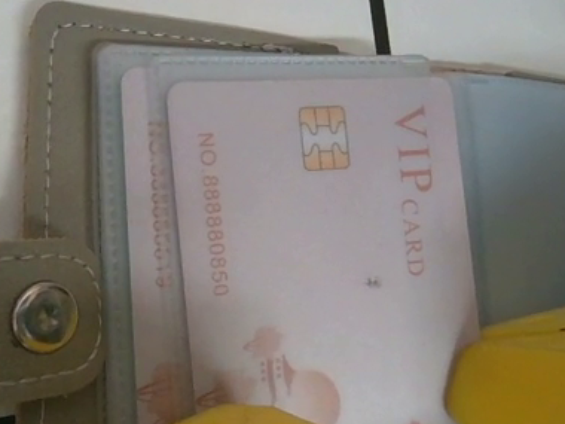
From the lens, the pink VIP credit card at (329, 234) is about 4.0 inches away.
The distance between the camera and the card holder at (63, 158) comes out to 3.7 inches.
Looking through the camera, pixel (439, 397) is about 4.3 inches away.
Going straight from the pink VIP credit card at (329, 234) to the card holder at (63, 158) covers 1.8 inches.
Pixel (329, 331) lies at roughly 3.9 inches from the camera.
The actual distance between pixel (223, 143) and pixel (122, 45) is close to 1.0 inches.
